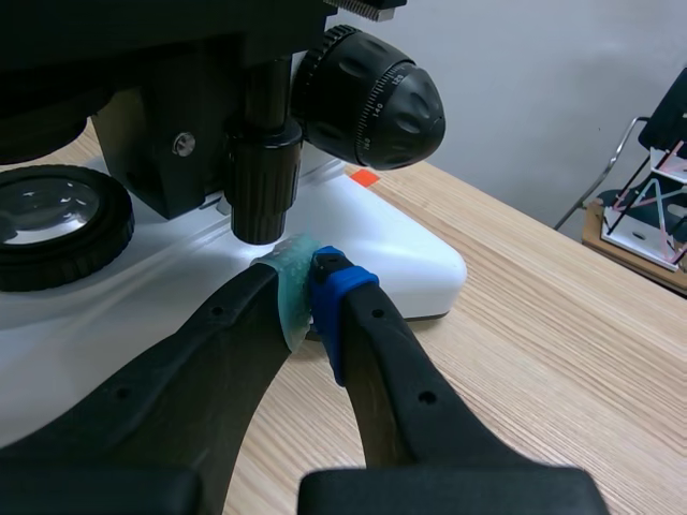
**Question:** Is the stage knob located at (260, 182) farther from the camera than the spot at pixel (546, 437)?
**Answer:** nope

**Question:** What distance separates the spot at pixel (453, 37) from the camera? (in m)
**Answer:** around 1.062 m

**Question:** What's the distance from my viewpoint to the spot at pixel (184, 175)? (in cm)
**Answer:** around 17.8 cm

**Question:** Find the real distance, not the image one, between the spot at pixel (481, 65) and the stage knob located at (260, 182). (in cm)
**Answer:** around 110.1 cm

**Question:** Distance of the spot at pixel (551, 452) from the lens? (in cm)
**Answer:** around 21.9 cm

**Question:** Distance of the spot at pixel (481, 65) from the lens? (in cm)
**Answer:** around 107.5 cm

